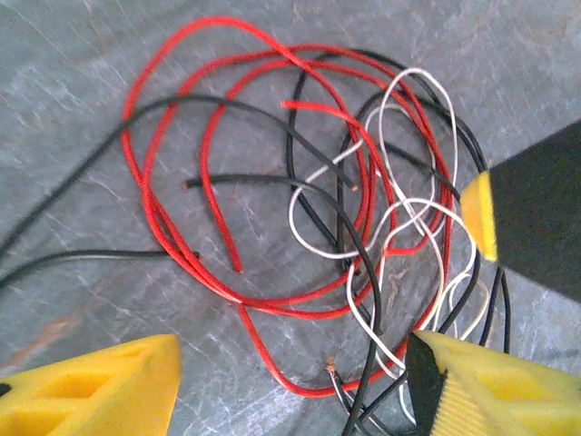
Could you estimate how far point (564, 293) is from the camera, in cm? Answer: 11.3 cm
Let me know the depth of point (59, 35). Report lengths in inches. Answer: 5.7 in
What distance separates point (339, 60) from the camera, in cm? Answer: 20.9 cm
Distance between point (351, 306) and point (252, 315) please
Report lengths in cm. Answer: 4.5 cm
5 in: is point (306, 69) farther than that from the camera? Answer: Yep
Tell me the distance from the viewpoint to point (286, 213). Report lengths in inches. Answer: 6.9 in
